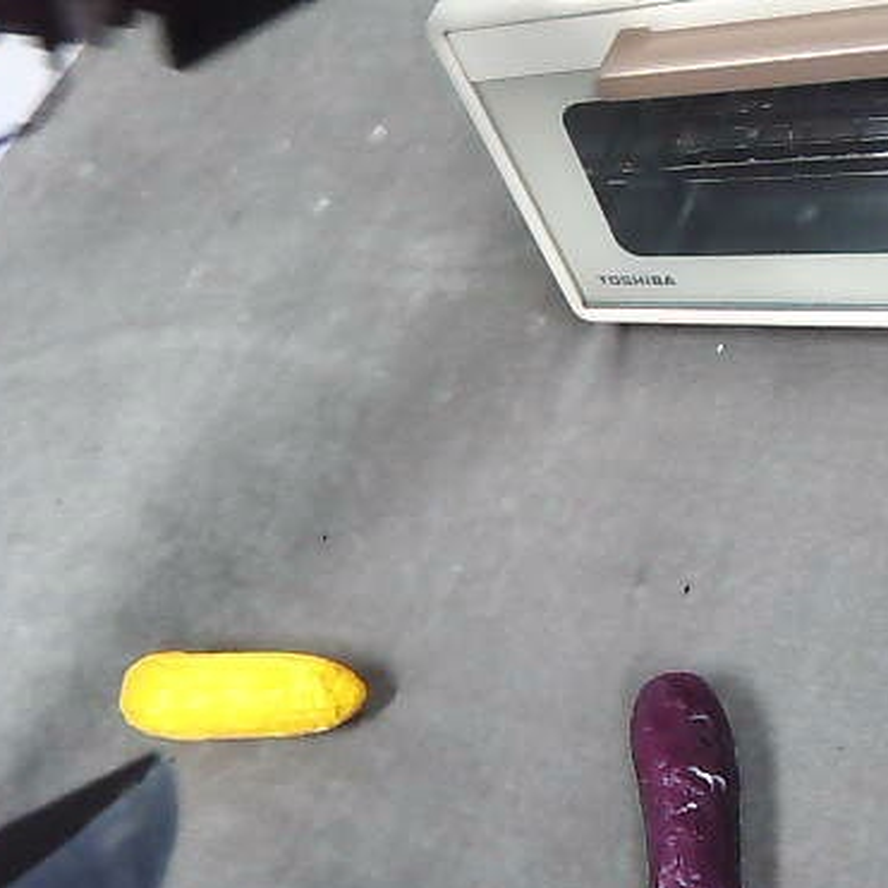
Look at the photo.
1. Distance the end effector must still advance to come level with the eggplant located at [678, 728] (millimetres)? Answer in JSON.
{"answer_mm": 250}
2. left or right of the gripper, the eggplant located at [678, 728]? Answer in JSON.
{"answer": "right"}
